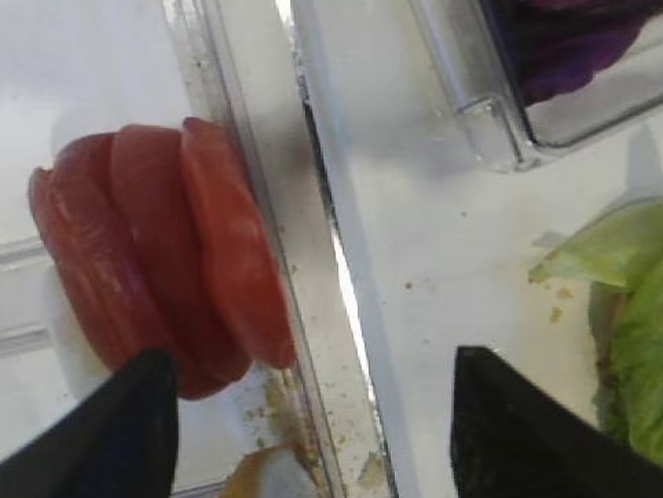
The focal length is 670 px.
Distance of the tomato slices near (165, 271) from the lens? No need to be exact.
0.16 metres
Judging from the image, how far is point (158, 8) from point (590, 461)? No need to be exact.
0.18 metres
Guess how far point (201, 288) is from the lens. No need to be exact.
0.17 metres
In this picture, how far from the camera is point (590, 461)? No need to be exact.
0.08 metres
